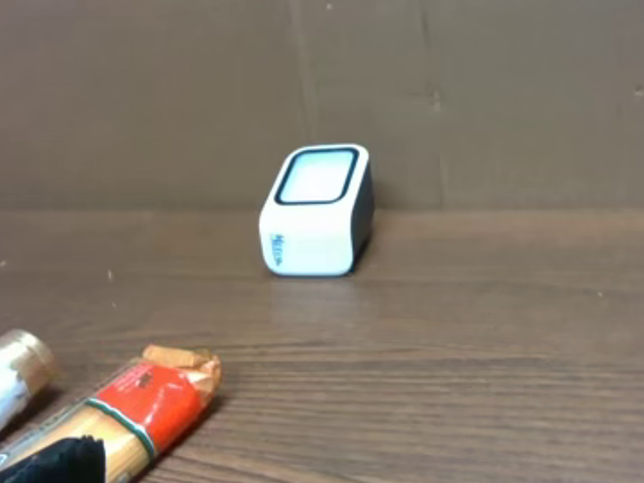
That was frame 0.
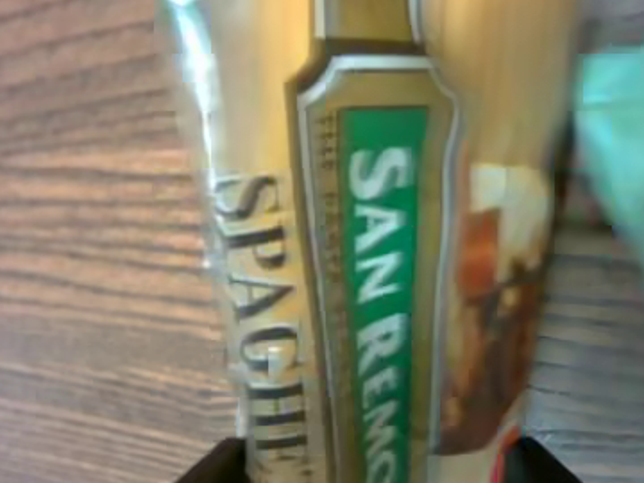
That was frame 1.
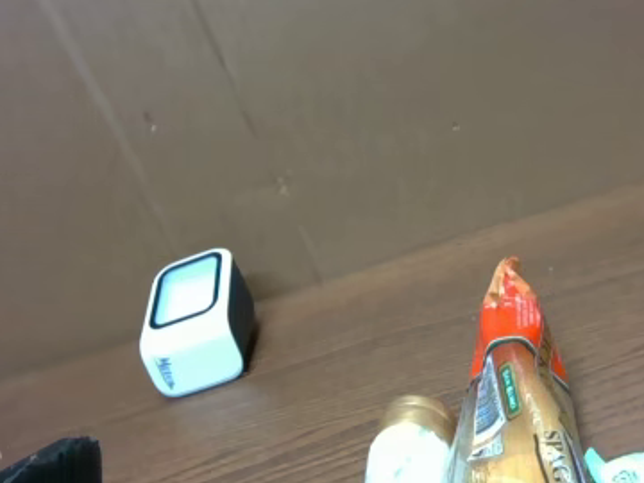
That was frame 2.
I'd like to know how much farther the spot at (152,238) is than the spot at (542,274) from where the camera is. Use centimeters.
About 20.6 cm
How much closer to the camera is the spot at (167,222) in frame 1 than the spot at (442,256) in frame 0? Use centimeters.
37.3 cm
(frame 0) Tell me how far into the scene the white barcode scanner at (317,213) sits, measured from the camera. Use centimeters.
About 52.5 cm
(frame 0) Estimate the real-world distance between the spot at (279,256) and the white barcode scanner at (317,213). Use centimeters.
About 5.7 cm
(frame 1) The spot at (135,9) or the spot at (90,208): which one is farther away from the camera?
The spot at (90,208)
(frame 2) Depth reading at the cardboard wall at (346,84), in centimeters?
About 58.9 cm
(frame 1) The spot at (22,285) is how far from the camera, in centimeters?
About 19.5 cm
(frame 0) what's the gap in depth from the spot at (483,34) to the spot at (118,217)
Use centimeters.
About 25.3 cm
